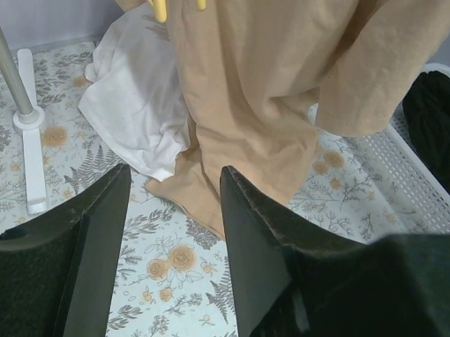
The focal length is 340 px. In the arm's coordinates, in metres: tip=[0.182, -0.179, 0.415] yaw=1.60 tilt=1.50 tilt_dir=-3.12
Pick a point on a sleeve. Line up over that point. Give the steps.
Sleeve: pixel (416, 15)
Going straight down, the gripper lands at: (139, 313)
Error right in the picture ≈ 0.221 m
Error up in the picture ≈ 0.189 m
Picture right, in the arm's axes = (cos(yaw), sin(yaw)) = (cos(1.60), sin(1.60)) = (-0.029, 1.000)
Picture up, in the arm's axes = (-sin(yaw), cos(yaw)) = (-1.000, -0.029)
Move = error right × picture right + error up × picture up = 0.221 × (-0.029, 1.000) + 0.189 × (-1.000, -0.029) = (-0.195, 0.216) m
New position = tip + move = (0.182, -0.179) + (-0.195, 0.216) = (-0.013, 0.037) m
Distance to move = √((-0.195)² + 0.216²) = 0.291 m
Already lined up (within 0.02 m)? 0.291 ≥ 0.02, so no
